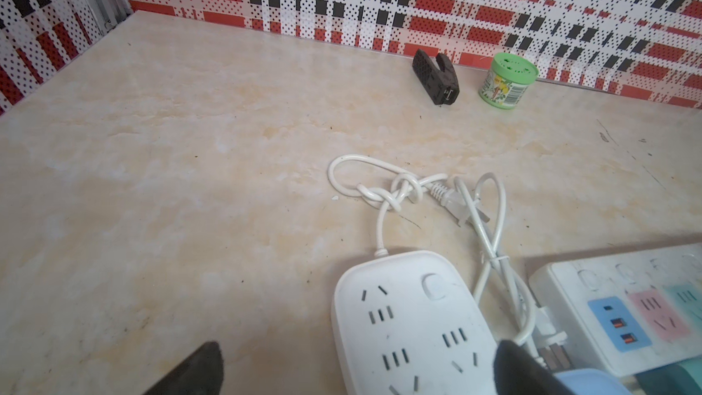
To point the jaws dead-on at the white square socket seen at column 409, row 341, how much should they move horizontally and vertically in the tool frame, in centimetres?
right 3.4 cm, then down 6.3 cm
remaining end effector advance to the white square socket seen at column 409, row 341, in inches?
2.2 in
